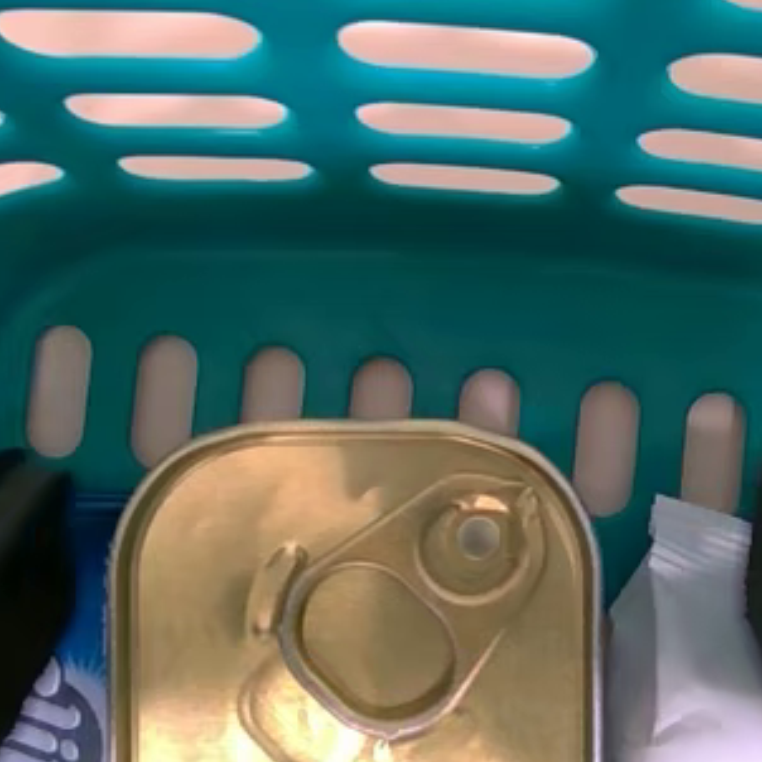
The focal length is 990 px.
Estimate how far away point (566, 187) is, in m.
0.136
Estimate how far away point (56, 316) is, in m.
0.163
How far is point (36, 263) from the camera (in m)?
0.157
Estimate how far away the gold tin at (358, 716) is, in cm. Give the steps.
Physical span ≈ 5.7 cm
Edges: (112, 716), (599, 716)
Apparent span = 599 - 112 = 487 px
Distance from the camera = focal length × physical span / apparent span = 990 × 5.7 / 487 = 11.6 cm
